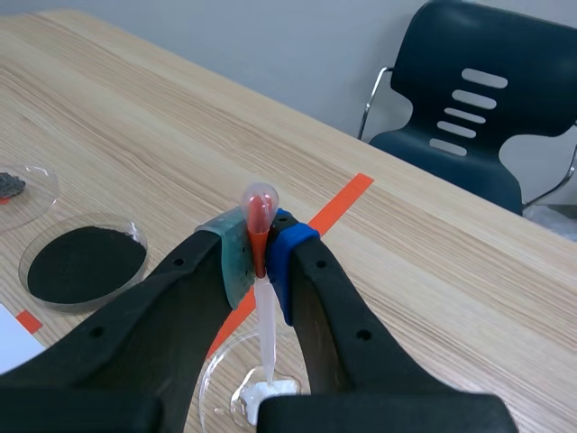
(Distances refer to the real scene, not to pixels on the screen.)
Q: For the log: distance between the spot at (x=217, y=133) and the spot at (x=389, y=248)? Tell me briefly.
A: Roughly 24.4cm in a straight line.
Q: The spot at (x=511, y=132) or the spot at (x=163, y=351), which one's closer? Answer in a sentence.
A: I'd say the spot at (x=163, y=351).
Q: Estimate the camera's range to the spot at (x=217, y=133). Tell me briefly.
A: 43.0cm or so.
Q: Tell me how far it is between the spot at (x=548, y=101) and the spot at (x=511, y=132). Tell me briefly.
A: About 11.9cm apart.
Q: distance from camera to the spot at (x=548, y=101)? Answer in a sentence.
A: It's about 82.4cm away.
